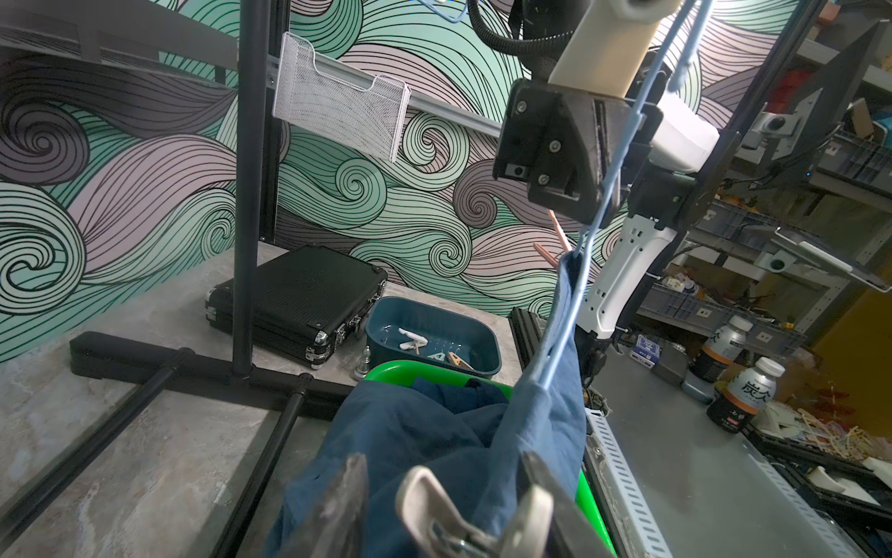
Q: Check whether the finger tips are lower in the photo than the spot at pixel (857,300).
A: yes
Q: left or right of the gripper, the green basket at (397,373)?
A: left
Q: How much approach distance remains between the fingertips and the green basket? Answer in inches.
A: 10.3 inches
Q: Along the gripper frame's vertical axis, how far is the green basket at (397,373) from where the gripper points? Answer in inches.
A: 7.9 inches down
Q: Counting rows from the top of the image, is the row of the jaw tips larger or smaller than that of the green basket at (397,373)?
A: larger
